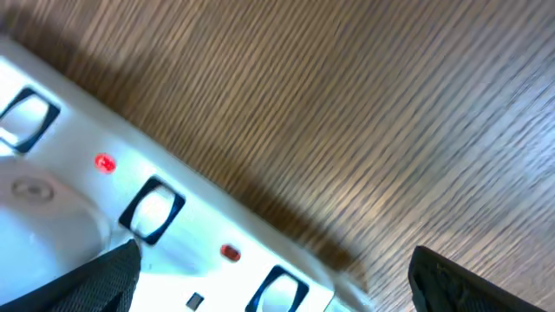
**How far must the end effector move forward until its tips are level with the red light?**
0.015 m.

**How far past the fingertips, in the pointing direction, is the rocker switch?**
0.009 m.

**Is the closest approach of the TCP's axis to the rocker switch within 0.02 m?**
No.

**For the hand to aim right at the red light, up or down according to its camera?**
Up.

**Should you shift left or right to be lined up with the red light?**
Left.

